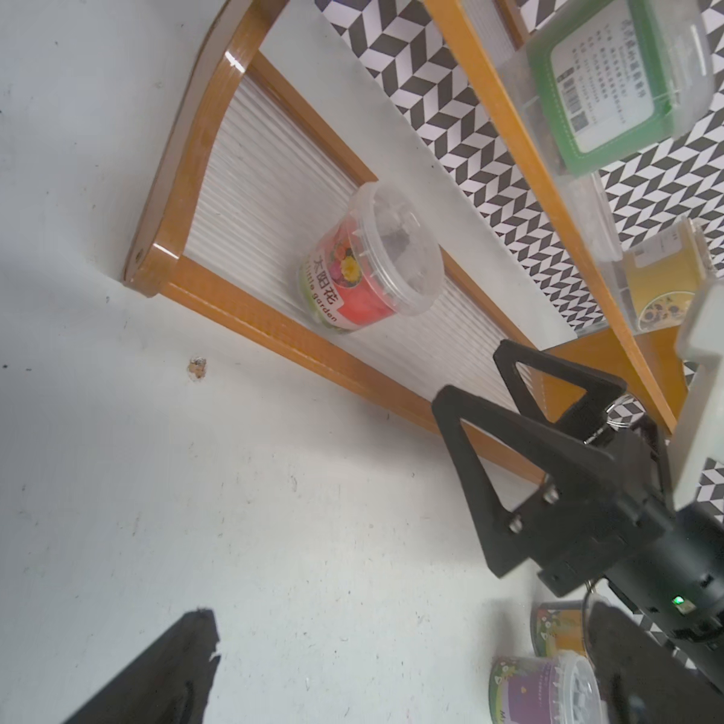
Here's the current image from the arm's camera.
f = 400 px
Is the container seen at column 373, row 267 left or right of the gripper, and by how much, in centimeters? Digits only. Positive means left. 0.4
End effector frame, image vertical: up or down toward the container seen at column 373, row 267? up
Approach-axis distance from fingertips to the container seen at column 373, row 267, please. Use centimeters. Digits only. 14.6
